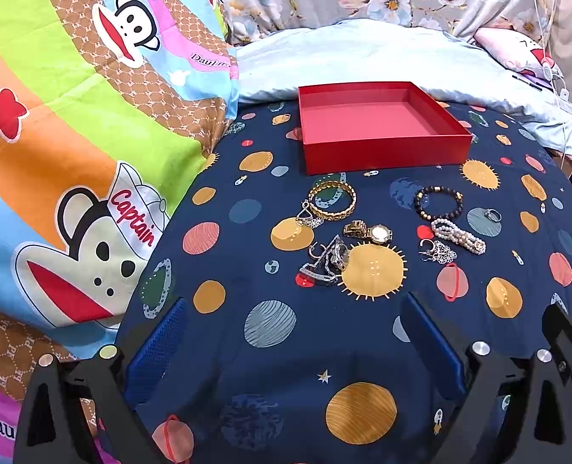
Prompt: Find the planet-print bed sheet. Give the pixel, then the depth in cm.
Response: [284, 368], 19 centimeters

